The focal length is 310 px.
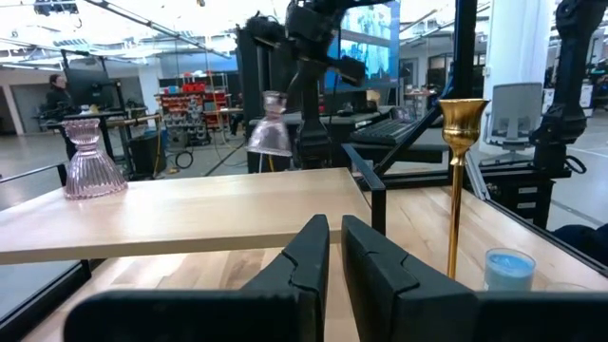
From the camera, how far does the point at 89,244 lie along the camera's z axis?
0.854 feet

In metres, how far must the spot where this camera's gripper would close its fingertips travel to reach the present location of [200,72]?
4.554

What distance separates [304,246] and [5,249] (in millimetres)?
320

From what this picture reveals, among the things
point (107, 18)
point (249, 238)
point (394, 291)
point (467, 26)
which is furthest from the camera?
point (107, 18)

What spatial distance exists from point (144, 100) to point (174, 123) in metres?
0.493

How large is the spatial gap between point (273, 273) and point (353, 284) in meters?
0.031

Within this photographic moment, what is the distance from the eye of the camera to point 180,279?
48.6 cm

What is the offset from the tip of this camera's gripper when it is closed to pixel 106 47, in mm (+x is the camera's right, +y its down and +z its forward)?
(-2612, -1674, 3852)

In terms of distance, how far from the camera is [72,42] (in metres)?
3.901

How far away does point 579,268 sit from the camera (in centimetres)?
47.3

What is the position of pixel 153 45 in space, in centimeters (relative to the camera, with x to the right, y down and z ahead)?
(-201.5, -169.5, 400.8)

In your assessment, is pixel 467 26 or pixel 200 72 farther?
pixel 200 72

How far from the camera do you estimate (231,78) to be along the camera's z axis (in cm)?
420.8

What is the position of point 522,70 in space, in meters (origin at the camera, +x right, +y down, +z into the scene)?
(1.880, -0.904, 2.660)

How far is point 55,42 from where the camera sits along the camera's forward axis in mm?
3877

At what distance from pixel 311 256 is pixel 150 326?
0.042 meters

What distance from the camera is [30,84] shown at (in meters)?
4.021

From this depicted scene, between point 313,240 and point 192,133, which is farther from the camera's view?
point 192,133

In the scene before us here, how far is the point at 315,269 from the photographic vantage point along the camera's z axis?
67 millimetres

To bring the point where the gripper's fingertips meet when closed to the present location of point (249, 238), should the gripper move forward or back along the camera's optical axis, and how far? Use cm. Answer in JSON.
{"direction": "forward", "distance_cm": 14.4}

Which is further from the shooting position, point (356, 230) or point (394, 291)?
point (356, 230)

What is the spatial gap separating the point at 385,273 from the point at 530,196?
1174mm

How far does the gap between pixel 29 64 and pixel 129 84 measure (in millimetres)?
1233

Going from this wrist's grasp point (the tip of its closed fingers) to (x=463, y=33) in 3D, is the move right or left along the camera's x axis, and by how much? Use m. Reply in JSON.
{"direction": "right", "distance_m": 0.325}

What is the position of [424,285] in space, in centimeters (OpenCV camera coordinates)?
(2.3, 2.2, 6.0)

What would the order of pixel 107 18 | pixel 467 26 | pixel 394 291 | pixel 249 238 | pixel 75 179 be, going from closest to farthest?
pixel 394 291 < pixel 249 238 < pixel 75 179 < pixel 467 26 < pixel 107 18

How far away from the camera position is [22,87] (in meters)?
4.019
